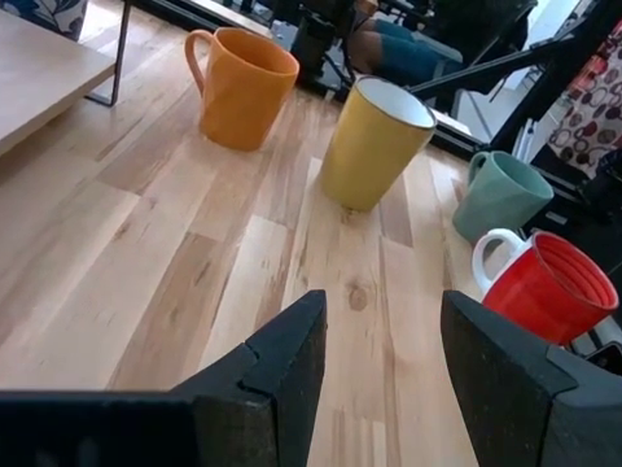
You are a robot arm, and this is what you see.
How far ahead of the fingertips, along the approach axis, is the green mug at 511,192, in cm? 37.3
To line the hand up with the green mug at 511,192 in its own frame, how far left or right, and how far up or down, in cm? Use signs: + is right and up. 17.2, -6.0
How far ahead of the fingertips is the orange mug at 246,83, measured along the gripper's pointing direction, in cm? 32.6
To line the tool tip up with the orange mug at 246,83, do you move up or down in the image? up
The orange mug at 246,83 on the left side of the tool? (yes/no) yes
